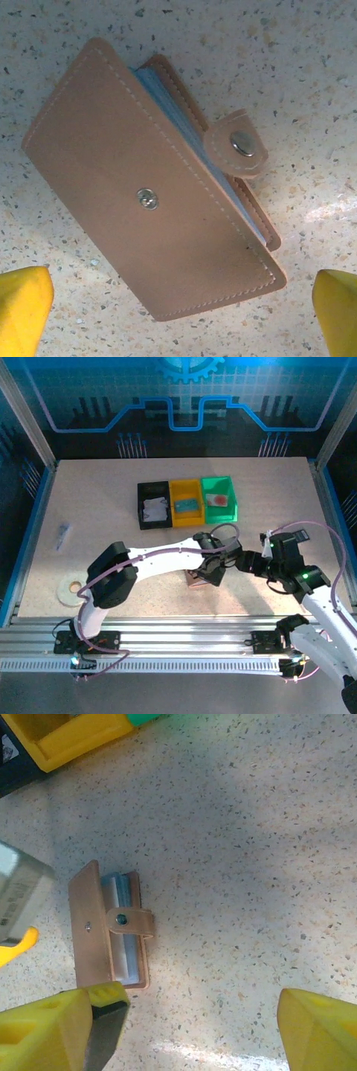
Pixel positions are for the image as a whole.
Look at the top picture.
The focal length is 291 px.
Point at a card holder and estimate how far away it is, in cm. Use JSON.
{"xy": [154, 186], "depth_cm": 10.5}
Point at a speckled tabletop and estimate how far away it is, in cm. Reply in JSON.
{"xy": [356, 89], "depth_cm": 11.8}
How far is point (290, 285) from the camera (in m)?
0.143
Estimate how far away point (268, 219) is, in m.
0.134
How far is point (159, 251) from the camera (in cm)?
11.8
